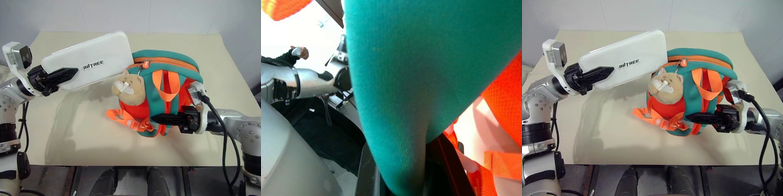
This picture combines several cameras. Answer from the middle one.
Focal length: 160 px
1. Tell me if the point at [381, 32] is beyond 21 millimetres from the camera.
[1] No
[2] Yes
[2]
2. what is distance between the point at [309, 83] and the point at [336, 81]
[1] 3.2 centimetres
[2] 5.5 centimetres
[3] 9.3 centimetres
[2]
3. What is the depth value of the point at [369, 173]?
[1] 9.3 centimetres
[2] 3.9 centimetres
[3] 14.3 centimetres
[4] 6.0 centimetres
[4]
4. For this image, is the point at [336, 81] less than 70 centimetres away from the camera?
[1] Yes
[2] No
[1]
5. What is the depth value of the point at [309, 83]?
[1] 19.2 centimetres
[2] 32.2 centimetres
[2]
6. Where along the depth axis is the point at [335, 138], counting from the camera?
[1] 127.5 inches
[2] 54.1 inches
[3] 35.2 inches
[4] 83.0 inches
[3]
